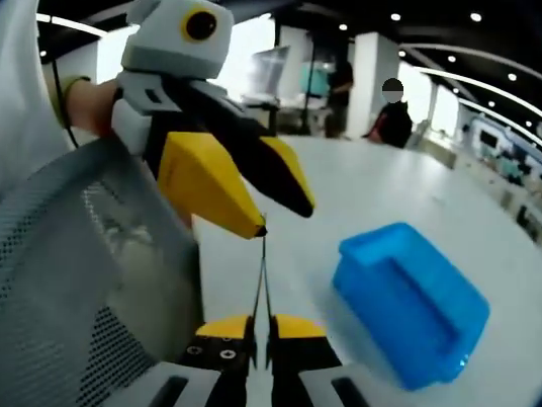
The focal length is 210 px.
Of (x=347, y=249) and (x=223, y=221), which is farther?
(x=347, y=249)

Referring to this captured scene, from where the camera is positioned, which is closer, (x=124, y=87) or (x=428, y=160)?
(x=124, y=87)

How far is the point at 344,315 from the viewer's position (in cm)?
18.0

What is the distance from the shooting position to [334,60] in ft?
5.17

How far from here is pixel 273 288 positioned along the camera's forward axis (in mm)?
204

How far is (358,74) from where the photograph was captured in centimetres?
328.9

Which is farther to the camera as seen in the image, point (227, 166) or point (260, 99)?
point (260, 99)

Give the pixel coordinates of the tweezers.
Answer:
(261, 283)

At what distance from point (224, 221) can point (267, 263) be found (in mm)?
154

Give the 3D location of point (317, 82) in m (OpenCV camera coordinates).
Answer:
(0.431, -1.106, 1.714)

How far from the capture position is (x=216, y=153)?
0.08 meters

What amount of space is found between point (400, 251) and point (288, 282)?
15.4cm

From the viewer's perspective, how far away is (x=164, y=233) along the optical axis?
0.21 meters

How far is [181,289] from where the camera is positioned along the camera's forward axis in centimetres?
19.6

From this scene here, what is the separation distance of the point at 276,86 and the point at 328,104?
1.70 metres

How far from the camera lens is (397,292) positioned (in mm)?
201

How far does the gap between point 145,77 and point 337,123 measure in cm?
254.2

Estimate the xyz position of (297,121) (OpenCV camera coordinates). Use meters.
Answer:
(0.347, -1.034, 2.581)
